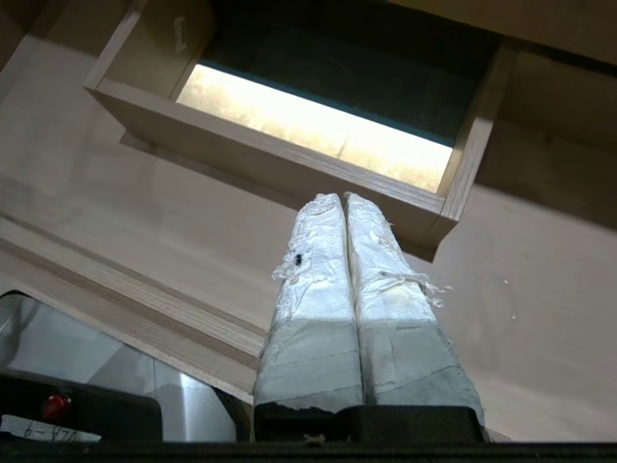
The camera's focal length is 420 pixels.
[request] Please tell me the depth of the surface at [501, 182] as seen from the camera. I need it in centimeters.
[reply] ~50.6 centimeters.
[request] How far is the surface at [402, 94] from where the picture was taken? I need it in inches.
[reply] ~23.0 inches.
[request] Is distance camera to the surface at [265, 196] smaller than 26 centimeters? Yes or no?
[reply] No.
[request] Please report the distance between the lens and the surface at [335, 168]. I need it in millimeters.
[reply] ~397 millimeters.
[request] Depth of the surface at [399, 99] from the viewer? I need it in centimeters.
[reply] ~58.2 centimeters.
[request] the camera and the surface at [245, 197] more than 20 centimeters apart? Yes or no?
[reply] Yes.
